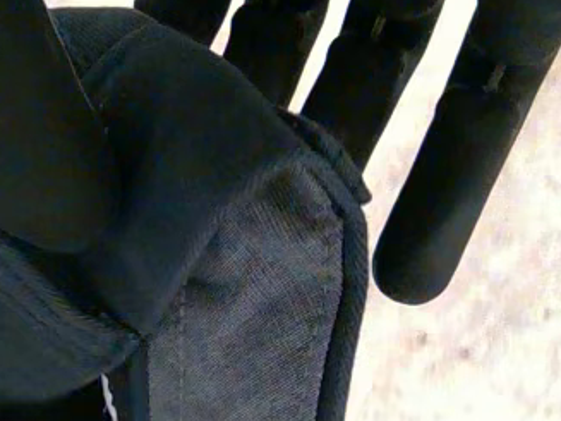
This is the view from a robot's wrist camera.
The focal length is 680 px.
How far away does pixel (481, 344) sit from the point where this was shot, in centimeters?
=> 63.7cm.
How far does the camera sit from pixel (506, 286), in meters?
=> 0.635m.
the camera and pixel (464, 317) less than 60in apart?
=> Yes.
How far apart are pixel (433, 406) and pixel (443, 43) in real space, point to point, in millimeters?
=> 341mm.
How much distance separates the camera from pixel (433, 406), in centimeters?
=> 64.5cm.
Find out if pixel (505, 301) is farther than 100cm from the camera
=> No.
